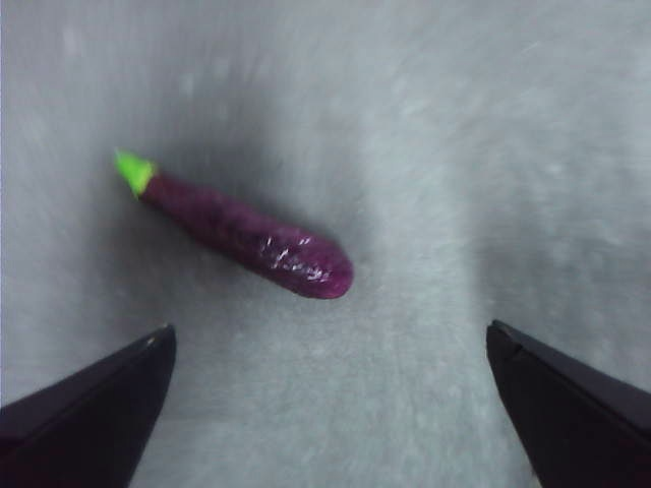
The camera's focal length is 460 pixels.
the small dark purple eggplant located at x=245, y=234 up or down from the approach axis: down
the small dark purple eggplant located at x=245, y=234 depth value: 304 mm
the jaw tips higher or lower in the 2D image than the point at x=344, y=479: higher
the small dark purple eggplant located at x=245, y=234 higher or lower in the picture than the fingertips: higher
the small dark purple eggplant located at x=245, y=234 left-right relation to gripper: left
